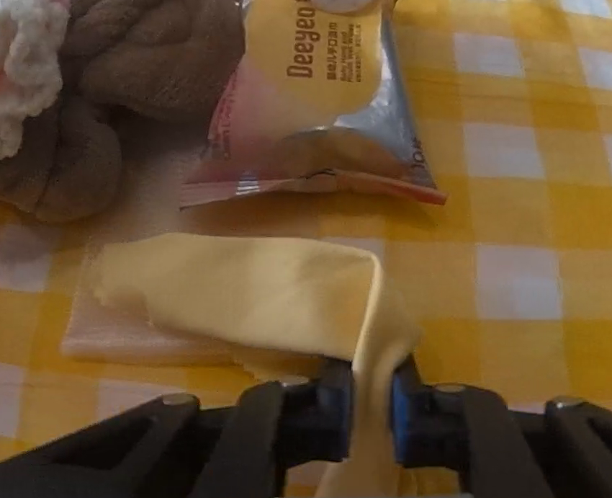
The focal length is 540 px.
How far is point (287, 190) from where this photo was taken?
0.590 ft

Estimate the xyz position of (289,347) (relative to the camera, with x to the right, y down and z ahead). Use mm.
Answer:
(-4, 23, 124)

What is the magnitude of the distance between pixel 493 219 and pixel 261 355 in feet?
0.324

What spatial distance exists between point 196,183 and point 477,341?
0.346 ft

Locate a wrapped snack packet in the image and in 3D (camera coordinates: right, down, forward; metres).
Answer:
(323,86), at (0.005, -0.052, 0.168)

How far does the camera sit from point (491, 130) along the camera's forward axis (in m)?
0.200

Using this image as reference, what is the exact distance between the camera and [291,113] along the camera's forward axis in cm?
16.5

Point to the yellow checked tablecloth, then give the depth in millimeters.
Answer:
(596, 109), 202 millimeters

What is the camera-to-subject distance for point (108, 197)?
0.180 meters

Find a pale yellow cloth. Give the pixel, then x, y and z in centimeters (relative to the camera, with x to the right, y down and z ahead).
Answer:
(252, 290), at (-1.3, 1.0, 13.1)

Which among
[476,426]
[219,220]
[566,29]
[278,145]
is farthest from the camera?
[566,29]

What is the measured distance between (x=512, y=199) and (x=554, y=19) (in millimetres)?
113

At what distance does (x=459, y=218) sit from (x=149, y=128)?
0.395 ft

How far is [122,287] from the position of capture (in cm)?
14.6

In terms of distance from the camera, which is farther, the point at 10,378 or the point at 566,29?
the point at 566,29

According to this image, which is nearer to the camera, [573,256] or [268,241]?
[268,241]

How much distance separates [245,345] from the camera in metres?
0.130

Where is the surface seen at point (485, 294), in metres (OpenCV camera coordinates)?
(0.059, 0.015, 0.171)

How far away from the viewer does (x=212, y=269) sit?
13.5 centimetres

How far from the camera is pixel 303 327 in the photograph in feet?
0.409
